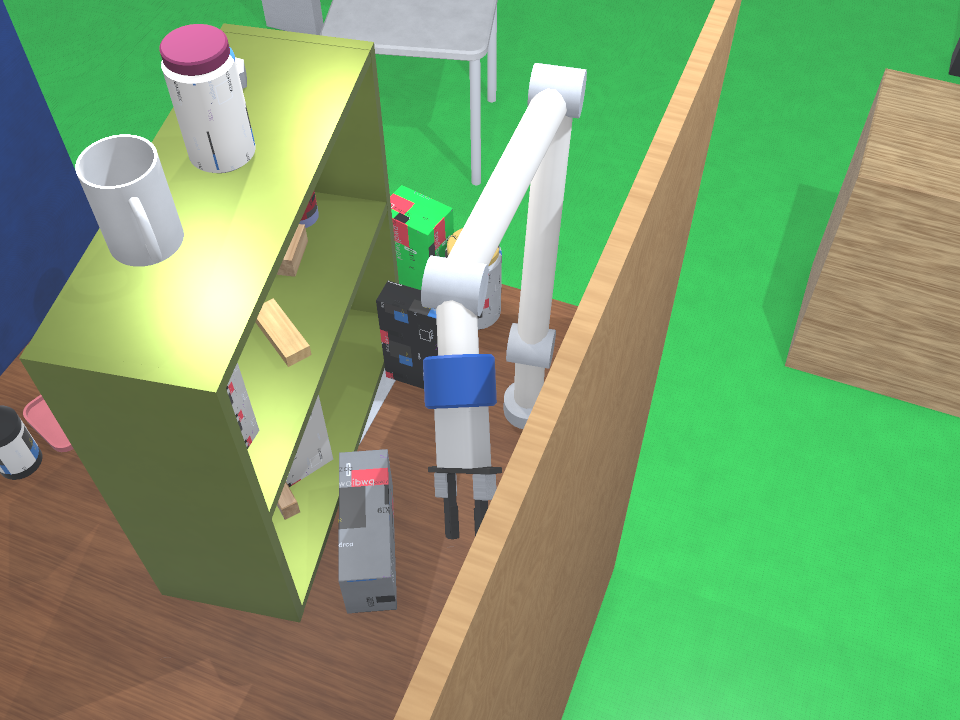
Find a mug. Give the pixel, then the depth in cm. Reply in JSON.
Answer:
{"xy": [130, 202], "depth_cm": 89.4}

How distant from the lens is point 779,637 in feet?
6.951

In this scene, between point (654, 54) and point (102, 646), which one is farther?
point (654, 54)

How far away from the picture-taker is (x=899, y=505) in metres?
2.306

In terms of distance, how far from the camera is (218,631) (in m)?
1.263

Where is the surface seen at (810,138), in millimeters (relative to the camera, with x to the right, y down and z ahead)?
(1001, -671, 3070)

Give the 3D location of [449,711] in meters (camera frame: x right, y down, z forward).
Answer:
(-0.020, 0.231, 0.665)

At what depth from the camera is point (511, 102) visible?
3181mm

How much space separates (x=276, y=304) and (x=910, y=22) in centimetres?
297.9

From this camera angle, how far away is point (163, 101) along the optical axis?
10.479 ft

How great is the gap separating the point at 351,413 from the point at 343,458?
145 millimetres

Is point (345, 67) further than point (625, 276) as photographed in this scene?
Yes

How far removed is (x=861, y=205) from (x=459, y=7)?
3.980ft

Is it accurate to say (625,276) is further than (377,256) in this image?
No

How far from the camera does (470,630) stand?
64.8cm

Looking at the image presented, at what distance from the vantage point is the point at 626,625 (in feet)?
7.009

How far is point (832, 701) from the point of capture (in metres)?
2.037

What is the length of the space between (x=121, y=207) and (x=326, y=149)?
0.799 ft
